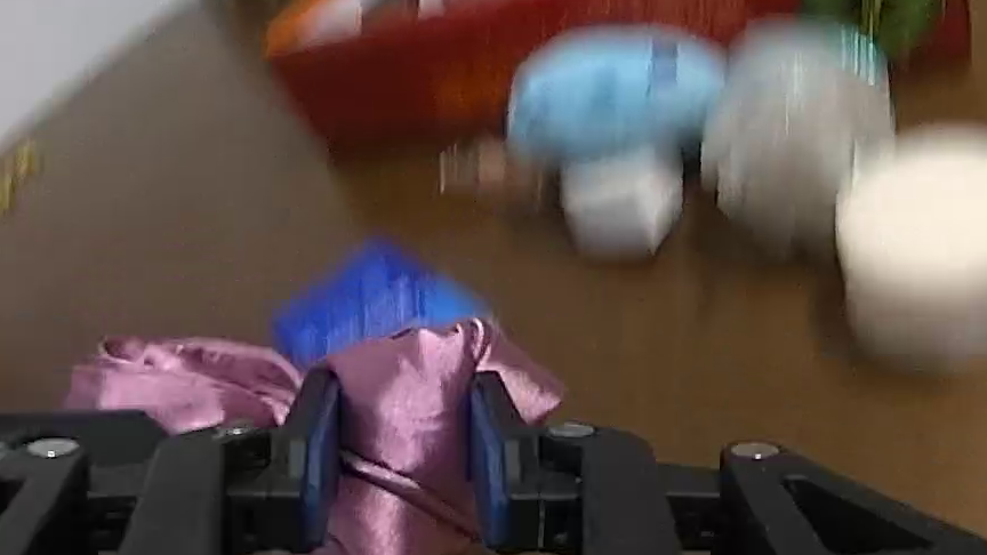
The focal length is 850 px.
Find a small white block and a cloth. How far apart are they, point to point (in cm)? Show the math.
Small white block: at (618, 208), depth ≈ 27.1 cm
Cloth: at (401, 453), depth ≈ 13.0 cm
Gap in the image plane ≈ 7.9 cm
Depth gap = 27.1 − 13.0 = 14.1 cm
Straight-line distance = √(gap in the image plane² + depth gap²) = √(7.9² + 14.1²) = 16.2 cm
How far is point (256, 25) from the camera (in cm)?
79.4
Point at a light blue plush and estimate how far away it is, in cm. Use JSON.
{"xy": [612, 88], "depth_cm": 26.9}
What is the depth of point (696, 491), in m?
0.09
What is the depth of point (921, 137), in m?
0.25
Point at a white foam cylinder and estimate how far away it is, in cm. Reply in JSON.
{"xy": [944, 254], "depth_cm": 17.3}
